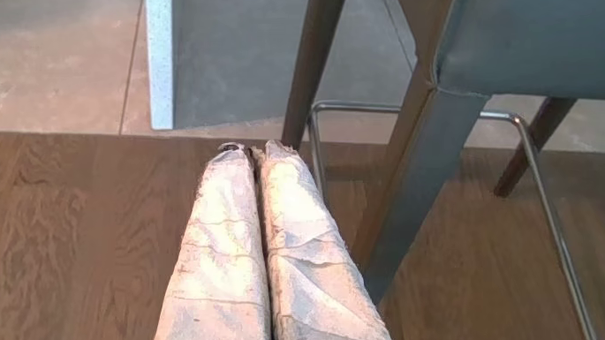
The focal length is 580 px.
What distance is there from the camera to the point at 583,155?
118.6 centimetres

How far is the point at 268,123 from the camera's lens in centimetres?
111.8

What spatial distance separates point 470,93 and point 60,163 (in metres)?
0.78

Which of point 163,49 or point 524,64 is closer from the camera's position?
point 524,64

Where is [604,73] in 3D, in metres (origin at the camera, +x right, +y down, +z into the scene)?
(0.172, -0.055, 0.371)

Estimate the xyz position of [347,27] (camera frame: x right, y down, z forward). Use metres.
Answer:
(0.097, -0.329, 1.392)

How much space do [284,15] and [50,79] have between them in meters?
0.57

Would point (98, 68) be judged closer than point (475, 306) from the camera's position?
No

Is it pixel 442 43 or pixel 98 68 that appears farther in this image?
pixel 98 68

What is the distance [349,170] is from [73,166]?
1.609 feet

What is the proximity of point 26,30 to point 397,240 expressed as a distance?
106.0cm

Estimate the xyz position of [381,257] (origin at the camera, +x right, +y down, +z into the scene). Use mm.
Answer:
(63, 73, 493)

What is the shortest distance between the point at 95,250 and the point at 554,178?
82.4cm

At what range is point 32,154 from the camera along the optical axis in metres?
0.95

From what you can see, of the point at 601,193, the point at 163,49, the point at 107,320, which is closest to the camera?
the point at 107,320

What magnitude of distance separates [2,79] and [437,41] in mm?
995

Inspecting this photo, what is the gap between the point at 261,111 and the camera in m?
1.14

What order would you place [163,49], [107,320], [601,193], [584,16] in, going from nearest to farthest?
[584,16] → [107,320] → [163,49] → [601,193]

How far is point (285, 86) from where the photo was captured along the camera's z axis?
1.20 metres

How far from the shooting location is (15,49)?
1.15 meters

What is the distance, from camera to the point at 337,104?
114.6cm

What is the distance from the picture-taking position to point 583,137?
1223mm

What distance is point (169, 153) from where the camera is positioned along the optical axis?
1.02 m
